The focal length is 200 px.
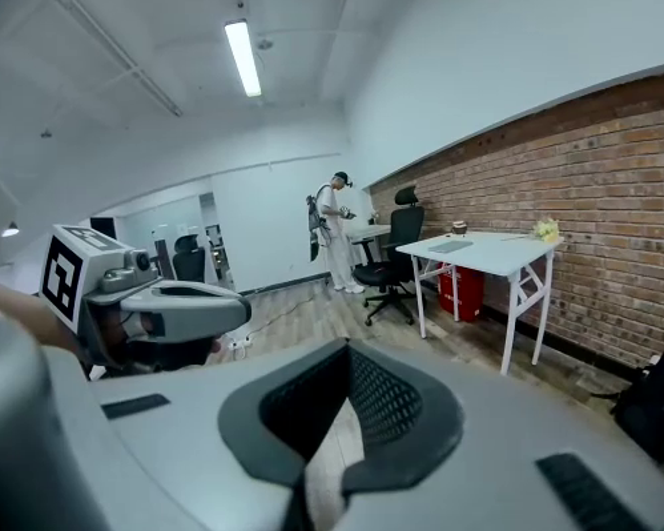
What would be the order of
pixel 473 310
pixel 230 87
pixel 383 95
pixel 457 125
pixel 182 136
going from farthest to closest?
pixel 182 136
pixel 230 87
pixel 383 95
pixel 473 310
pixel 457 125

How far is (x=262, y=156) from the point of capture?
2.983 m

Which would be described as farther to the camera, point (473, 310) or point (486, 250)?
point (473, 310)

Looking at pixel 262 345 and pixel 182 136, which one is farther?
pixel 182 136

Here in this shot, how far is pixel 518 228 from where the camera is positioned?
0.973 metres

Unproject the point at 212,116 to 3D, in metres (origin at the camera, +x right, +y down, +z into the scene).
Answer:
(-2.130, -2.469, 2.666)

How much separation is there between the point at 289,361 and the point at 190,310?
0.342 ft

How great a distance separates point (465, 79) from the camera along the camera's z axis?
32.28 inches

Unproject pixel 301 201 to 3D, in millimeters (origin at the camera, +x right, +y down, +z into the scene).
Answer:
(-525, -1061, 3255)

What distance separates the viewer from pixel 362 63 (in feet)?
6.269

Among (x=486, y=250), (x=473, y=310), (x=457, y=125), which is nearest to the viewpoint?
(x=486, y=250)

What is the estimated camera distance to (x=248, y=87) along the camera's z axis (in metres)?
1.885

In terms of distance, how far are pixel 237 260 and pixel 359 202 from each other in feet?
7.633

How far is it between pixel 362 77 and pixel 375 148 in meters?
1.083

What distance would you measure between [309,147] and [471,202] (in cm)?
277.9

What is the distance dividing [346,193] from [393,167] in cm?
132.4

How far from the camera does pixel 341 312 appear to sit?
225.1cm

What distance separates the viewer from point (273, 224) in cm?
325.8

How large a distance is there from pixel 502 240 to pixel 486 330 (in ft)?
2.641

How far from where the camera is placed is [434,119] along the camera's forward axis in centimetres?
124.5

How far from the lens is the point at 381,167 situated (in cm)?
238.5

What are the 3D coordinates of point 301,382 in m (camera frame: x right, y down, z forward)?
(-0.012, 0.046, 0.074)

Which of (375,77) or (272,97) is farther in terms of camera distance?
(272,97)
